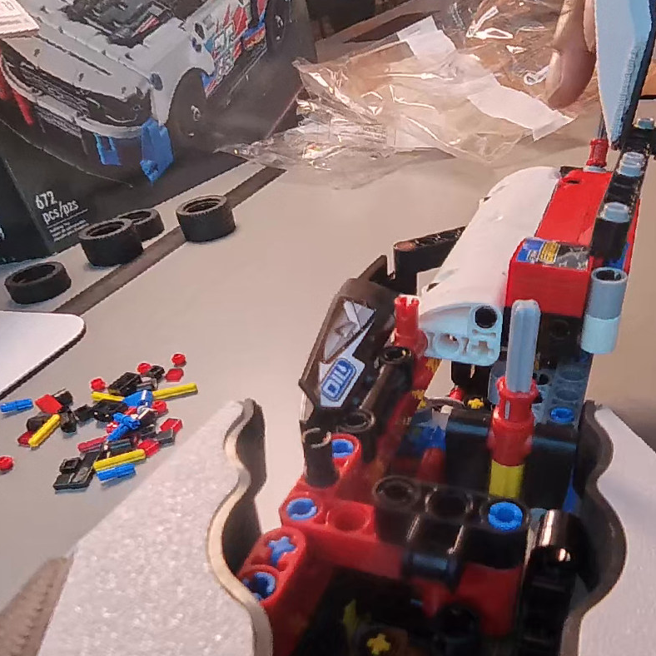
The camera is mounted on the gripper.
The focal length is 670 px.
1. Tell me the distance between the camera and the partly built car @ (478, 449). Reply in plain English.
About 121mm.
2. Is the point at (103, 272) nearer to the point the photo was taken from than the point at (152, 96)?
yes
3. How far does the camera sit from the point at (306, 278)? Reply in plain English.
Around 477mm.
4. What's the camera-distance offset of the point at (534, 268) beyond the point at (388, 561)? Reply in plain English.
It's 38mm farther away.
